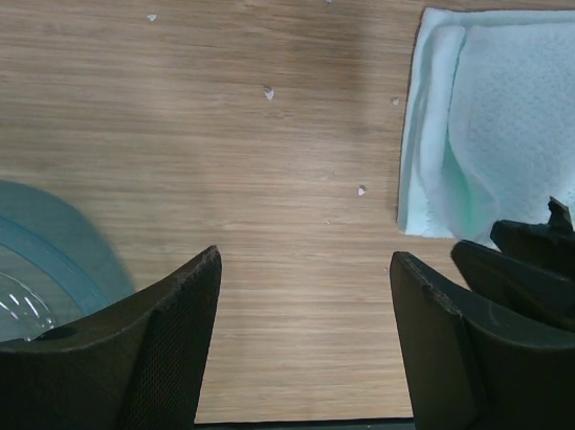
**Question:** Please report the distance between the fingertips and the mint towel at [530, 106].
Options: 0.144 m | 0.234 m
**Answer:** 0.144 m

